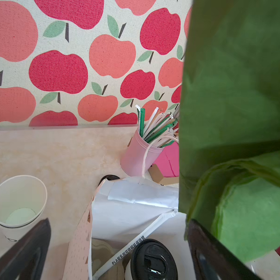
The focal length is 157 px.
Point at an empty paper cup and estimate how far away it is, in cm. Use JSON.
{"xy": [19, 201], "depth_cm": 34.5}
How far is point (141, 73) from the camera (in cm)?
62.9
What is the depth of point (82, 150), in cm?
57.5
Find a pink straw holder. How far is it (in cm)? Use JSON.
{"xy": [140, 155], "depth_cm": 49.5}
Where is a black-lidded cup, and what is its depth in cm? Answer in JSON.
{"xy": [154, 260], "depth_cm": 28.2}
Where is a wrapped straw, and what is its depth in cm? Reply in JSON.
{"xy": [138, 240], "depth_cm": 30.4}
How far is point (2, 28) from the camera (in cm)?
36.2
